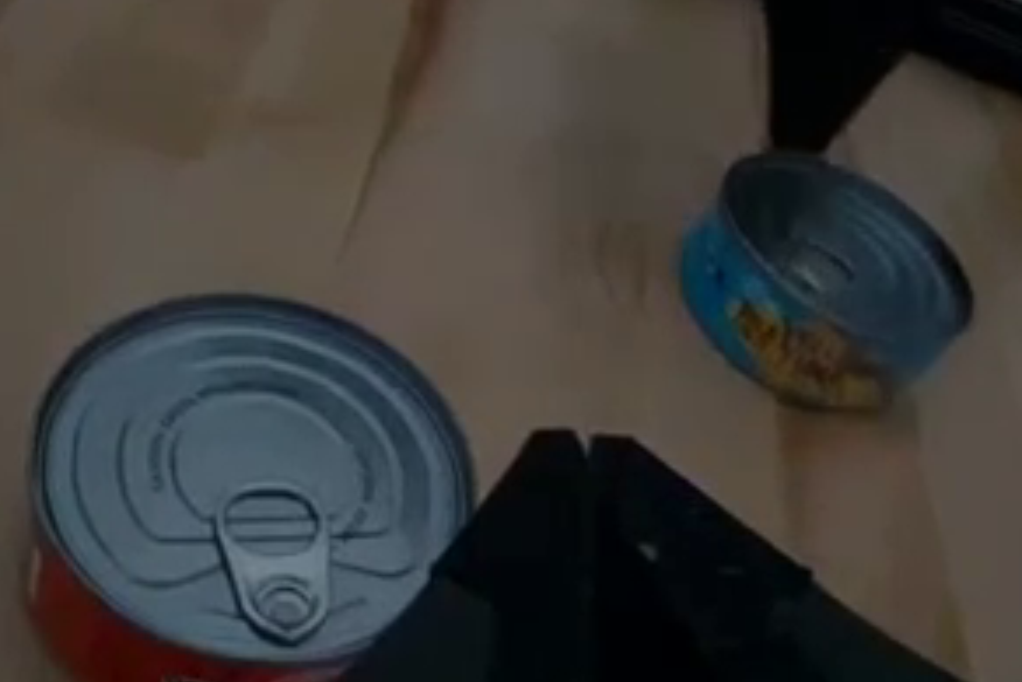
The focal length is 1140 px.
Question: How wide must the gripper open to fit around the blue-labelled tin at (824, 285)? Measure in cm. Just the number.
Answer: 8.0

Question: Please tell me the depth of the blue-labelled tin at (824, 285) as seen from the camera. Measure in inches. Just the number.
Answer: 13.1

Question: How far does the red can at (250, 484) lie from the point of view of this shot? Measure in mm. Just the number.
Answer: 213

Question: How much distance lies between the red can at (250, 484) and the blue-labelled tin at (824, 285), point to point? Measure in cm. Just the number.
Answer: 18.9

